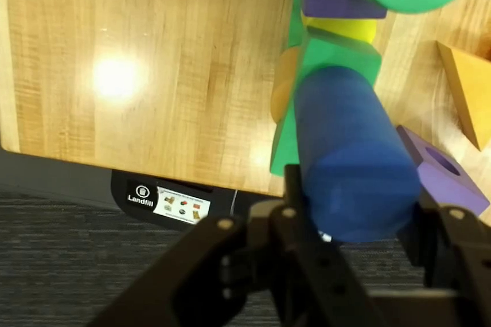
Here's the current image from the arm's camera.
The depth at the triangle is 354mm.
The blue cylinder is approximately 37mm in width.
The blue cylinder appears at a camera distance of 137mm.
The vector from the triangle at pixel <487, 87> to the blue cylinder at pixel <357, 164> has a length of 272mm.
